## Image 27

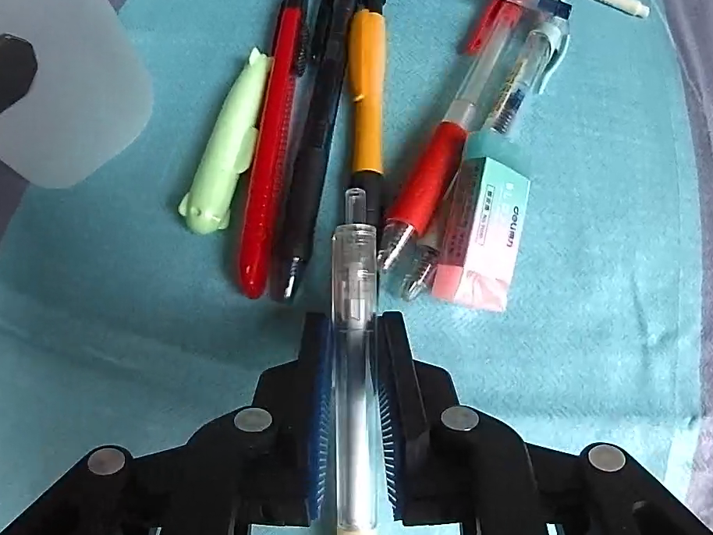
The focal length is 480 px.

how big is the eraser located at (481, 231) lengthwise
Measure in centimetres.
around 4.1 cm
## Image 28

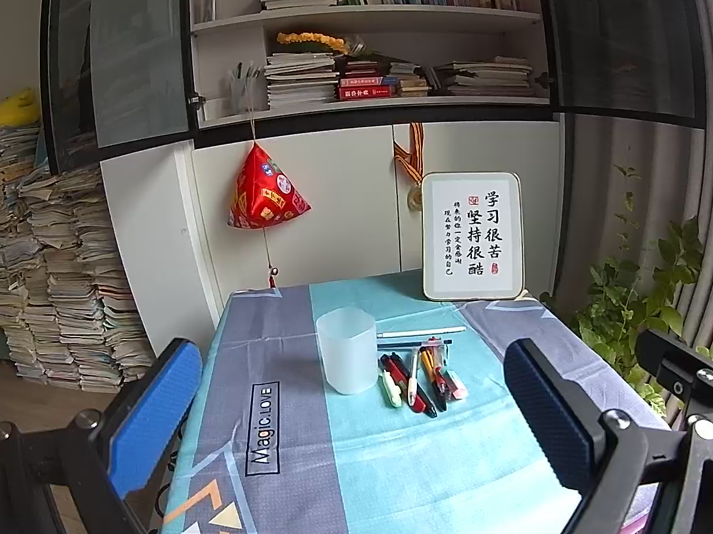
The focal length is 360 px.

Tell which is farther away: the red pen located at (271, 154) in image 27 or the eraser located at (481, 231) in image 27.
The more distant is the red pen.
